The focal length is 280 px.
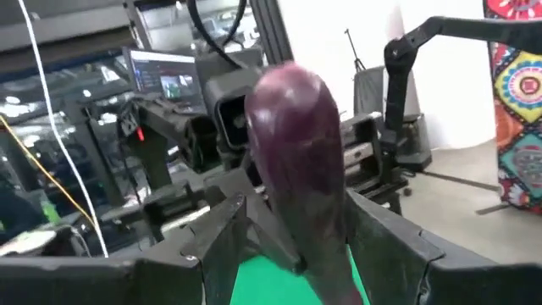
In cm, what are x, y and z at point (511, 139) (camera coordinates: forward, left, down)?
(164.3, -143.7, -9.8)

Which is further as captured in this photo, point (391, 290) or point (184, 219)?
point (184, 219)

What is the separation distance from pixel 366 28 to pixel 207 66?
3.44 m

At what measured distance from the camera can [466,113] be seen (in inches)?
108.99

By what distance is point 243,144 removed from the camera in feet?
0.72

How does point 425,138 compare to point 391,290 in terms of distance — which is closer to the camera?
point 391,290

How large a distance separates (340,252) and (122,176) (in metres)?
1.05

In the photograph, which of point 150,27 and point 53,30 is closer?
point 53,30

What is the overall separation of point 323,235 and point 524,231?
2060 mm

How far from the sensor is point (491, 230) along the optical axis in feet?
5.43

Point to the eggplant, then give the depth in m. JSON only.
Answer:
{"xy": [295, 135], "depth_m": 0.102}

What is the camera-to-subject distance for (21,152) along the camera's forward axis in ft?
8.59

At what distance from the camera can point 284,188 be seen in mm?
114

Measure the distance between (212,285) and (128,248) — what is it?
11.122 feet

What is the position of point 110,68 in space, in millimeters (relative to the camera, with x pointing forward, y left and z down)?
(2900, 1735, -930)

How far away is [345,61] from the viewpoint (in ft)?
11.05

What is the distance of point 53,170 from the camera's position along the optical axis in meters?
2.80

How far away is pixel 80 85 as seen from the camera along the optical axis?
9.247 ft
